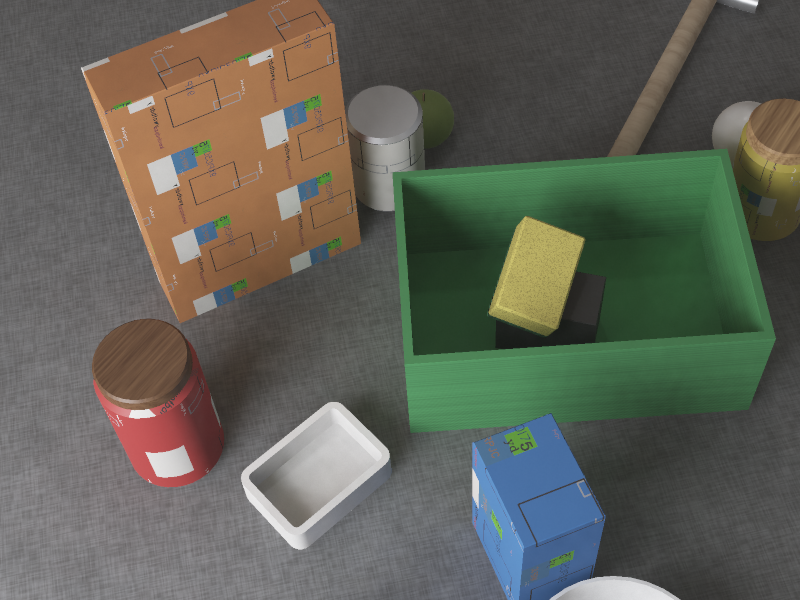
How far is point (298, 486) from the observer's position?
3.573ft

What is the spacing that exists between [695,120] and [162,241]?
57.0cm

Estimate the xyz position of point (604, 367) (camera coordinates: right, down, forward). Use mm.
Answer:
(169, 56, 1037)

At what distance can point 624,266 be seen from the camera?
1.200 meters

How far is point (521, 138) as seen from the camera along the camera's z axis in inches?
51.08

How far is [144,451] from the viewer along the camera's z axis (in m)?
1.036

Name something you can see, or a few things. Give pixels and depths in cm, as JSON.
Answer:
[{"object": "sponge", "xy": [536, 277], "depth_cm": 107.1}]

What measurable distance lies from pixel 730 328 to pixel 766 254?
0.386 ft

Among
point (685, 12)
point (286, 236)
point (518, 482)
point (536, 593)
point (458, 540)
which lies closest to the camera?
point (518, 482)

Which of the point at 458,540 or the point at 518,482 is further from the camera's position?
the point at 458,540

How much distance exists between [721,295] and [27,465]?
64.4 cm

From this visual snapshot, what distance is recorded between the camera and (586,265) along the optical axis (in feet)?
3.946

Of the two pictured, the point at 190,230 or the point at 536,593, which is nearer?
the point at 536,593

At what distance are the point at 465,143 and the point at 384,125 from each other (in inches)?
5.95

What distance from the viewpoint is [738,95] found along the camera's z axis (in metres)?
1.316

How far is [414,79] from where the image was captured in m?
1.350

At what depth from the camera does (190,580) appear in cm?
105.0

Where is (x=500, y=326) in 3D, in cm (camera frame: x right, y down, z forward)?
(9.0, 2.4, 112.4)
